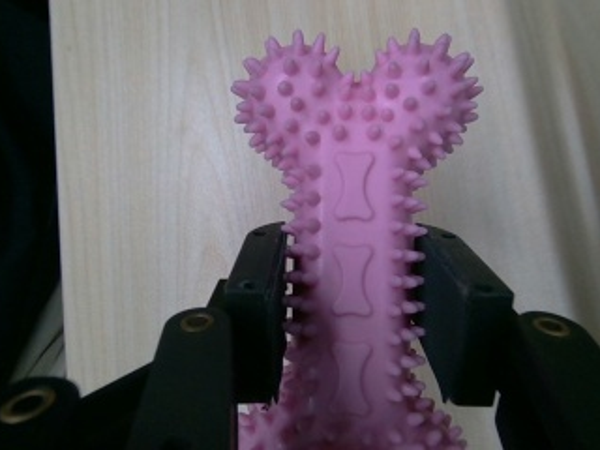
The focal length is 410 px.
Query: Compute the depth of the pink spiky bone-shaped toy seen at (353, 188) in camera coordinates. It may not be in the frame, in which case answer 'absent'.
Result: 7.3 centimetres.
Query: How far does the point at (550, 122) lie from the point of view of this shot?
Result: 15.3 centimetres.
